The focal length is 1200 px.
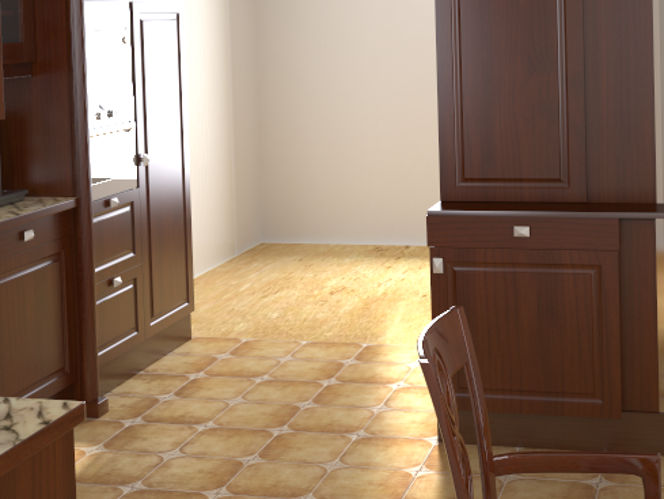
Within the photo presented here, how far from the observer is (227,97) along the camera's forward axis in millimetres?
7367

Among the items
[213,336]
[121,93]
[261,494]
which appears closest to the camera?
[261,494]

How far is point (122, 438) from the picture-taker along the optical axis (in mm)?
4378

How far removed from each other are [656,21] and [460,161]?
857 mm

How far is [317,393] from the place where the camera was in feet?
15.6

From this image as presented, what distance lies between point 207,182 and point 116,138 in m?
2.31

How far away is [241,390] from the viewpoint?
485 cm

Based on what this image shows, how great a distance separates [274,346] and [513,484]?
6.16 ft

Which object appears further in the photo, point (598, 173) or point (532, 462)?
point (598, 173)

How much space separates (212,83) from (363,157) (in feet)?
3.76

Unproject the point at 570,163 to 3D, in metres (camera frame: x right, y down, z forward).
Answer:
(0.80, -0.28, 3.97)

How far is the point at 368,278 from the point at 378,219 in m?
1.03

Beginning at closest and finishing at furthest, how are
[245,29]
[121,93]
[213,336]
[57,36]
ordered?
[57,36], [121,93], [213,336], [245,29]

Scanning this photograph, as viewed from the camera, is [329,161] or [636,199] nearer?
[636,199]

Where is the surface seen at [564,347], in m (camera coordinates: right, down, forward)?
(0.75, 0.31, 3.93)

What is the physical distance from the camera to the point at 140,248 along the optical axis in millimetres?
5060

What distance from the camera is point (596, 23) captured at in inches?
153

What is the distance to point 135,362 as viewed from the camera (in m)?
5.11

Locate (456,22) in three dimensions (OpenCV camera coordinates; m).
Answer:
(0.42, -0.76, 4.00)

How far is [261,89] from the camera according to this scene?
783 centimetres

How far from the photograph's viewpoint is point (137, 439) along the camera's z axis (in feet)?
14.3

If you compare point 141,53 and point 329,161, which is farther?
point 329,161

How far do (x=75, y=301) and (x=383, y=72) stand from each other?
3.50 m
